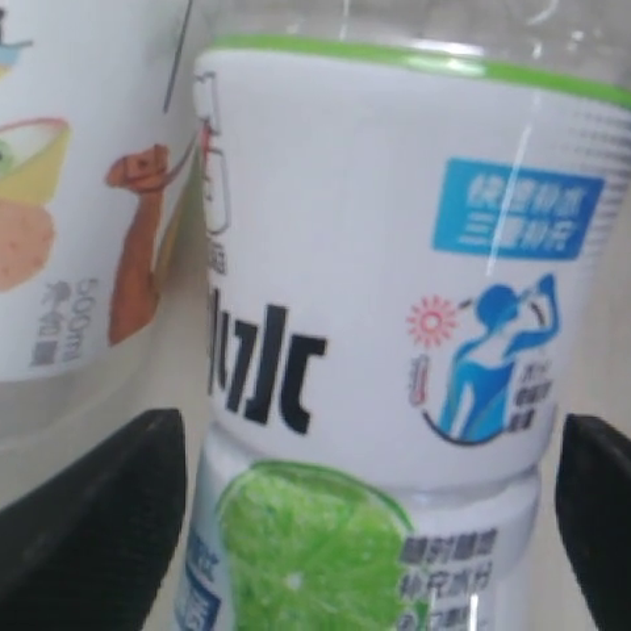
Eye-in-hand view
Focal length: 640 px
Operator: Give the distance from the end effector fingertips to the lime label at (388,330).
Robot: 48 millimetres.
